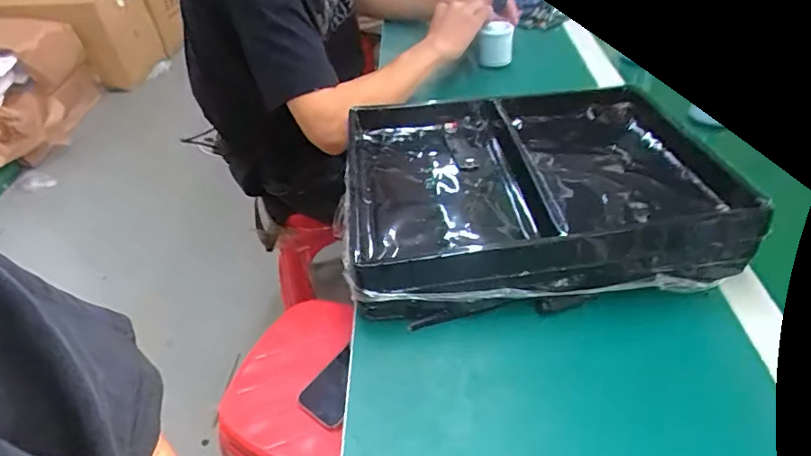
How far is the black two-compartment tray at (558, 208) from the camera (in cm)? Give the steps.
Edge pixels: (343, 237), (771, 203)
Physical size ~ 47.1 cm
Size in pixels = sqrt((771 - 343)**2 + (237 - 203)**2) = 429 px
Focal length ~ 500 px
Distance = focal length * physical size / size in pixels = 500 * 47.1 / 429 = 54.9 cm
